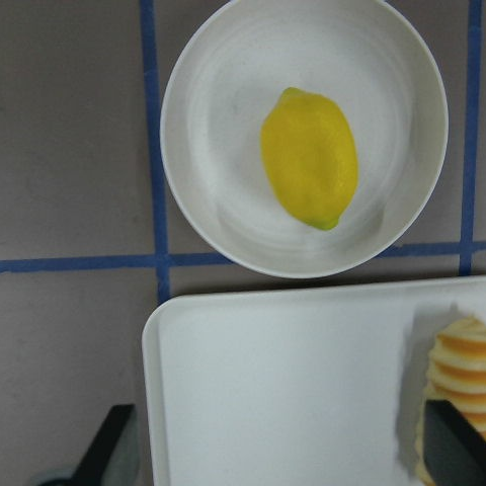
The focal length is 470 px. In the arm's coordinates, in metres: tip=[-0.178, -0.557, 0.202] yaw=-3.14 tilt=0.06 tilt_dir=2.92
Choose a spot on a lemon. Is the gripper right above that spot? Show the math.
Lemon: at (309, 157)
Where the gripper would land: (242, 284)
Error right in the image ≈ 0.039 m
Error up in the image ≈ 0.092 m
Image right, in the arm's axes = (cos(yaw), sin(yaw)) = (cos(-3.14), sin(-3.14)) = (-1.000, -0.002)
Image up, in the arm's axes = (-sin(yaw), cos(yaw)) = (0.002, -1.000)
Move = error right * image right + error up * image up = 0.039 * (-1.000, -0.002) + 0.092 * (0.002, -1.000) = (-0.039, -0.092) m
New position = tip + move = (-0.178, -0.557) + (-0.039, -0.092) = (-0.217, -0.649) m
Distance to move = sqrt((-0.039)^2 + (-0.092)^2) = 0.100 m
Lined up (within 0.02 m)? 0.100 >= 0.02, so no
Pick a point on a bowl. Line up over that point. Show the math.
Bowl: at (349, 51)
Where the gripper would land: (242, 284)
Error right in the image ≈ 0.078 m
Error up in the image ≈ 0.169 m
Image right, in the arm's axes = (cos(yaw), sin(yaw)) = (cos(-3.14), sin(-3.14)) = (-1.000, -0.002)
Image up, in the arm's axes = (-sin(yaw), cos(yaw)) = (0.002, -1.000)
Move = error right * image right + error up * image up = 0.078 * (-1.000, -0.002) + 0.169 * (0.002, -1.000) = (-0.078, -0.169) m
New position = tip + move = (-0.178, -0.557) + (-0.078, -0.169) = (-0.256, -0.726) m
Distance to move = sqrt((-0.078)^2 + (-0.169)^2) = 0.186 m
Lined up to begin with (within 0.02 m)? 0.186 >= 0.02, so no
